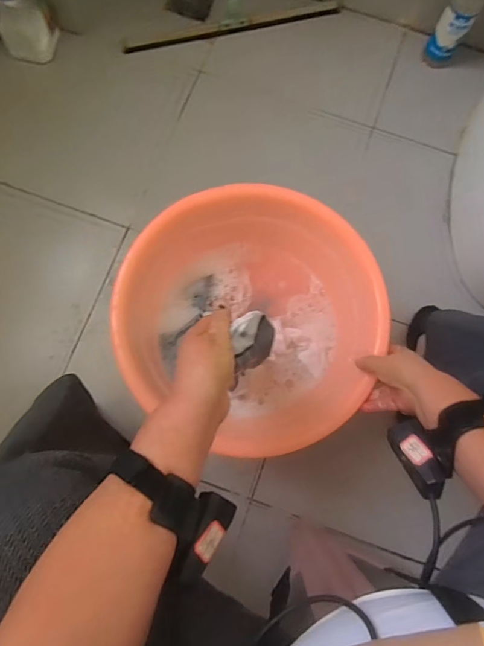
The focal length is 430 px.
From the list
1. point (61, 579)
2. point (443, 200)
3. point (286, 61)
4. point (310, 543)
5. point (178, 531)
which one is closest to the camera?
point (61, 579)

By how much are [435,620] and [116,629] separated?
21.3 centimetres

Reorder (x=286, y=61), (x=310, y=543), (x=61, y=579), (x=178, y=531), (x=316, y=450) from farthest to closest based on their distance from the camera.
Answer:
1. (x=286, y=61)
2. (x=316, y=450)
3. (x=310, y=543)
4. (x=178, y=531)
5. (x=61, y=579)

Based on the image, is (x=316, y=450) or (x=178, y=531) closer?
(x=178, y=531)

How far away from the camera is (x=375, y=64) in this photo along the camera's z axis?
958 millimetres

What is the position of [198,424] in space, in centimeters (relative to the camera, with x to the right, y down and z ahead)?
(-3.5, 8.1, 34.6)

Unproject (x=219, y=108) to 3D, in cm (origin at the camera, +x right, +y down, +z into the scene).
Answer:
(-4.9, -47.1, 95.1)

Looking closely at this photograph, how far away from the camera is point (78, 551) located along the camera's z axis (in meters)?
0.27

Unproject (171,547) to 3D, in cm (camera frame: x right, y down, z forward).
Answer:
(-5.1, 16.1, 31.0)

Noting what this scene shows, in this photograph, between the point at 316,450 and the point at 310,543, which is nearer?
the point at 310,543

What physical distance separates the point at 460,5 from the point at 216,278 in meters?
0.73

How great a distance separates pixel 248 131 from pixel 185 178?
18.2cm

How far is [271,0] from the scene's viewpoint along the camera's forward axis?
973 mm

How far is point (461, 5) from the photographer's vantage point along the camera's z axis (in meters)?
0.84

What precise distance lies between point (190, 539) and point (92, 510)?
80mm

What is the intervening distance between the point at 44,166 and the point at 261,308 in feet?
1.85

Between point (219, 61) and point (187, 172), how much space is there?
27.5 centimetres

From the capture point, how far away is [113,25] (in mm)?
961

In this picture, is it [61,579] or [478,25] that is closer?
[61,579]

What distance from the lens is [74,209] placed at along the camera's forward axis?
891mm

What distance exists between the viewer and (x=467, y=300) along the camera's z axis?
2.791ft

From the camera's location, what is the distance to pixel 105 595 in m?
0.26

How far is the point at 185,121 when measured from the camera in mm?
930
